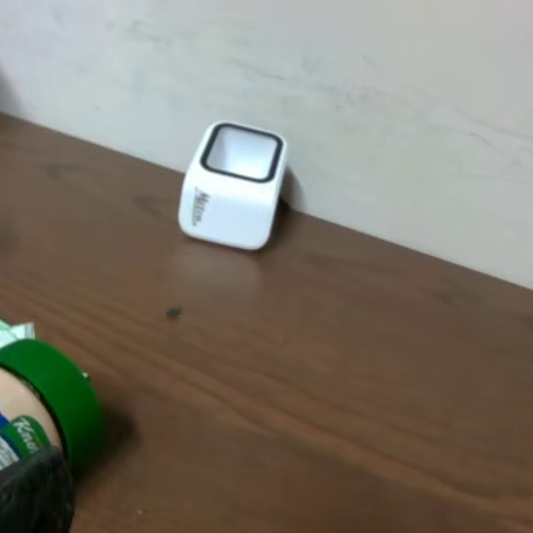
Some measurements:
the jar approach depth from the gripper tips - 4.3 inches
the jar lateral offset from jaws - 5.3 inches left
